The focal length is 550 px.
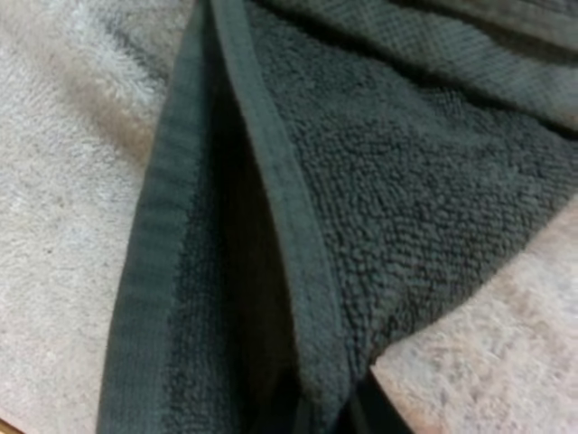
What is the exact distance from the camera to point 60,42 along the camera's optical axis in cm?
19.5

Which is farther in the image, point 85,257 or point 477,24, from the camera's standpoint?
point 85,257

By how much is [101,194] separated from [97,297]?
0.164ft

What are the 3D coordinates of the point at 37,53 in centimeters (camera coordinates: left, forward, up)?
(9.1, 19.6, 6.1)

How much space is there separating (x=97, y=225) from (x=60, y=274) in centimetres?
2.9

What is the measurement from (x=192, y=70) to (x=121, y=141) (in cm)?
7.1

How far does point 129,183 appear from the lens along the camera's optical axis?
222mm

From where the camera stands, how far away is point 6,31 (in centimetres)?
19.1

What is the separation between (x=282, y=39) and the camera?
6.08 inches

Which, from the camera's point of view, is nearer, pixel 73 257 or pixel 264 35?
pixel 264 35

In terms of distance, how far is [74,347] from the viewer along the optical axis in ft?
0.84

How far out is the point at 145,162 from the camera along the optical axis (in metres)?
0.22

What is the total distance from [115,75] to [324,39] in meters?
0.09

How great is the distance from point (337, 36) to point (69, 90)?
0.344ft

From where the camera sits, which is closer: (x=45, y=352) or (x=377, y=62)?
(x=377, y=62)

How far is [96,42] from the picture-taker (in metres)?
0.20

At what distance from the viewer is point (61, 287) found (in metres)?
0.24

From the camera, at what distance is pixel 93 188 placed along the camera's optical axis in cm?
22.2

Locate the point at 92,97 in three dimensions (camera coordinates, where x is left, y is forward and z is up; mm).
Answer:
(75, 205, 47)

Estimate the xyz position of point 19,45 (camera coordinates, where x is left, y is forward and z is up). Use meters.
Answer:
(0.097, 0.194, 0.063)

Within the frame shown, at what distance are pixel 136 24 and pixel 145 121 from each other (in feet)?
0.11
